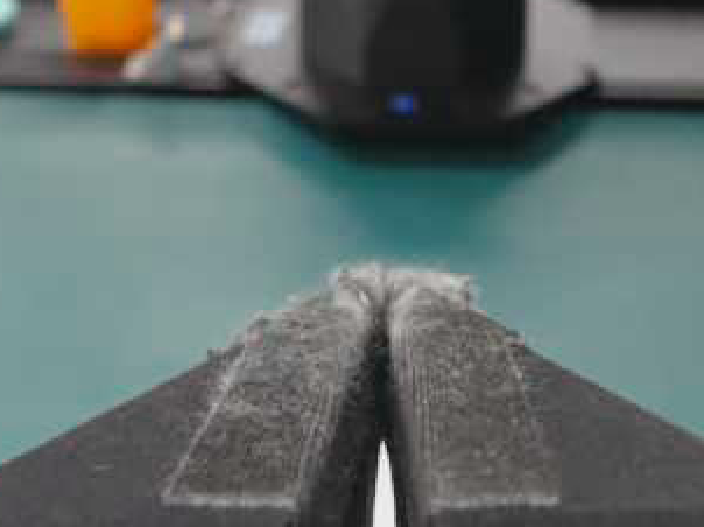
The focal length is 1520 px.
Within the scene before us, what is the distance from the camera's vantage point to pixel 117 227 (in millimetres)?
731

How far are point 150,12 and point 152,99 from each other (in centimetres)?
7.4

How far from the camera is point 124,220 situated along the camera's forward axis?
737 millimetres

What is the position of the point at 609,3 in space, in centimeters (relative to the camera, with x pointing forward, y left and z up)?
(97.0, -16.6, 16.7)

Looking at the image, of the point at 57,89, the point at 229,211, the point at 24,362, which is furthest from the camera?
the point at 57,89

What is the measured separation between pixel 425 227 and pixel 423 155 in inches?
3.04

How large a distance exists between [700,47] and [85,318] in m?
0.436

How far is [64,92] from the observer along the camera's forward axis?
863 millimetres

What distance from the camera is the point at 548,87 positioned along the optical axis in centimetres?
81.0

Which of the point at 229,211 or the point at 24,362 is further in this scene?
the point at 229,211

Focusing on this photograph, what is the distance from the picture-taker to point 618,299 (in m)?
0.678

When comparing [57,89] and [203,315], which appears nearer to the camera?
[203,315]

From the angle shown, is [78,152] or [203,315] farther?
[78,152]

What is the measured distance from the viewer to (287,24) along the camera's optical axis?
34.86 inches

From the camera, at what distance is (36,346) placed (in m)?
0.646

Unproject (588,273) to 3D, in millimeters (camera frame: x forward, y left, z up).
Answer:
(695, -109, -5)

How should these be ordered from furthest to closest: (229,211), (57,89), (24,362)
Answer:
1. (57,89)
2. (229,211)
3. (24,362)

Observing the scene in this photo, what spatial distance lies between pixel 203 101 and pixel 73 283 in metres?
0.196

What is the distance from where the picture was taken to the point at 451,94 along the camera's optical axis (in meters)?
0.801

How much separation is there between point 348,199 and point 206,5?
248mm

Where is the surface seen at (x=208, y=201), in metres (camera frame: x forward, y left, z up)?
(0.753, 0.071, 0.031)

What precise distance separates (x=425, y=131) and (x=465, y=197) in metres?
0.047

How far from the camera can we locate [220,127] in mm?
826
